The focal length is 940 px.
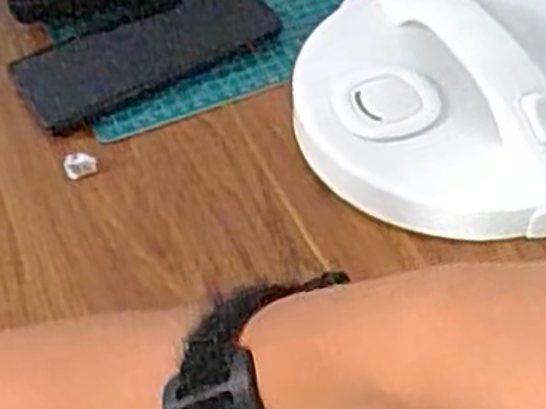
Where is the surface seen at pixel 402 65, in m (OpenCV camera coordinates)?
(0.074, -0.079, 0.538)

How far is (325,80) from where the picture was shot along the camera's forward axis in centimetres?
54.5

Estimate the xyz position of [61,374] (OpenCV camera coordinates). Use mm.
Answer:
(-64, 52, 291)

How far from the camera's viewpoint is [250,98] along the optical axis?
1.916 feet

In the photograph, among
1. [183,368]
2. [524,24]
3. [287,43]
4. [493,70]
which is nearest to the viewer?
[183,368]

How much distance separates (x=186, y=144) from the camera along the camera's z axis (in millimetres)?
565

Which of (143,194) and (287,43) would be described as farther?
(287,43)

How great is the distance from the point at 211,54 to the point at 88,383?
36.8 centimetres

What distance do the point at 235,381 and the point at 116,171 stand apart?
1.033ft

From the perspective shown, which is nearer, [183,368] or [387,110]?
[183,368]

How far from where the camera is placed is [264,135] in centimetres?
57.0

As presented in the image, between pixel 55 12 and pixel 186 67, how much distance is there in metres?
0.101

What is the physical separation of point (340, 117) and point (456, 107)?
0.064 metres

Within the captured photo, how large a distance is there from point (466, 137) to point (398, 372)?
315 mm

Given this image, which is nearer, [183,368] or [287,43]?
[183,368]

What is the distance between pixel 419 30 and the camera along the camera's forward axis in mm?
552

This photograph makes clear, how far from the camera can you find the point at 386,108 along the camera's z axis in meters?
0.522

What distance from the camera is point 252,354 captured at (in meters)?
0.245

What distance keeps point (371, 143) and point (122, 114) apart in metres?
0.161

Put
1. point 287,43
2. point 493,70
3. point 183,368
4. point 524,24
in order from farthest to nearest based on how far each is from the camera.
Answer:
1. point 287,43
2. point 524,24
3. point 493,70
4. point 183,368

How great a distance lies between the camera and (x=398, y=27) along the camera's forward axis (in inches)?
21.96

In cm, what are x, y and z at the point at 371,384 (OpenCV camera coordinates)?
(2.2, 4.1, 21.1)

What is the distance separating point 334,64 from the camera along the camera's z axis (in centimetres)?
55.2
